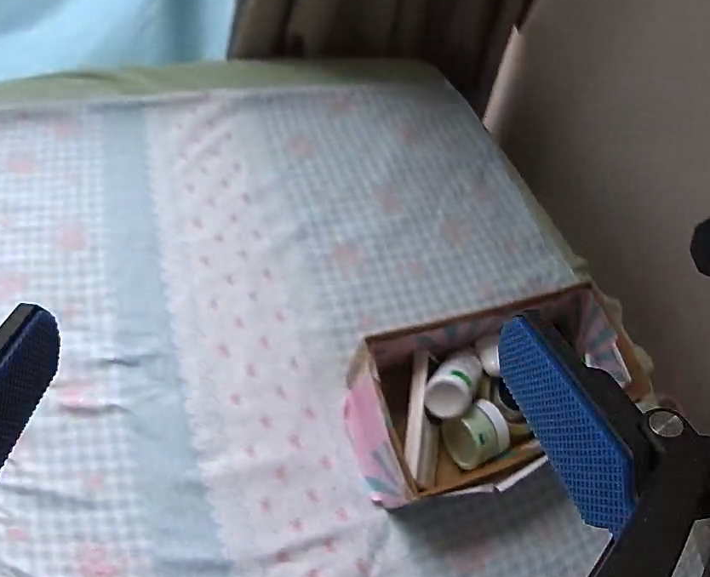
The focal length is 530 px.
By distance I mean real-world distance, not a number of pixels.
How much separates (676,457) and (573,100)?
3.199 feet

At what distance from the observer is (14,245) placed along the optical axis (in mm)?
568

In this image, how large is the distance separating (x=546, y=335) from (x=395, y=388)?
1.651ft

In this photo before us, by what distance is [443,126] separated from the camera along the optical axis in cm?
86.9

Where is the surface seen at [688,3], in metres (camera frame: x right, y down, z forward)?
(0.535, -0.386, 0.602)

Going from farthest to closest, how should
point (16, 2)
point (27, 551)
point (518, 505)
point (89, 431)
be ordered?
point (16, 2)
point (518, 505)
point (89, 431)
point (27, 551)

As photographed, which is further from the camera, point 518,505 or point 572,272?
point 572,272

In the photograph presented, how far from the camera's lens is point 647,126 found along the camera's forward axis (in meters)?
0.758

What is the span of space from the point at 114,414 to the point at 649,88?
2.940 feet

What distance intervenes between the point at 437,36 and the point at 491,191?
0.416m

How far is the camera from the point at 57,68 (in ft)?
3.011

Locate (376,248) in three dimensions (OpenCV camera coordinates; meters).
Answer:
(0.029, -0.054, 0.703)

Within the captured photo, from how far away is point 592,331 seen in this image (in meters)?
0.628

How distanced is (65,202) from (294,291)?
0.328 metres

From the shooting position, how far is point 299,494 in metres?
0.520

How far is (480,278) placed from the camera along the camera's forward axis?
714mm

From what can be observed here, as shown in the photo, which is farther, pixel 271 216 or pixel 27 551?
pixel 271 216

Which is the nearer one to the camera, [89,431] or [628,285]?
[89,431]

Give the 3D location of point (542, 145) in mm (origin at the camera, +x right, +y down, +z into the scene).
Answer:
(394, -275, 1013)

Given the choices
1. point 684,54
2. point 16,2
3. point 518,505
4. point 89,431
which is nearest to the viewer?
point 89,431

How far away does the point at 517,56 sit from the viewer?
997 millimetres

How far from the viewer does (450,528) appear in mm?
526

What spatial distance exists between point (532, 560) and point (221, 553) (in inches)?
12.91
